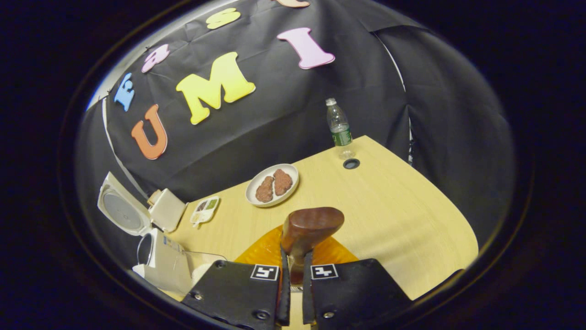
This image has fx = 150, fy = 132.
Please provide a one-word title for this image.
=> Tabletop
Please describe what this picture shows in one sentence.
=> A gripper holds an object with a dark brown wooden handle over a light wooden table bearing a plate of brown food, a clear bottle and some white items, with colorful letters on a black curtain behind.
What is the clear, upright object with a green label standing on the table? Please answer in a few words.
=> A plastic bottle.
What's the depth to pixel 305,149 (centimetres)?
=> 68.0 cm
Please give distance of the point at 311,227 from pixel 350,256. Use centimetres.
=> 5.0 cm
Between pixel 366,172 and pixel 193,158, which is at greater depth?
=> pixel 193,158
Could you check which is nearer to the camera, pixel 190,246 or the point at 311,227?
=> the point at 311,227
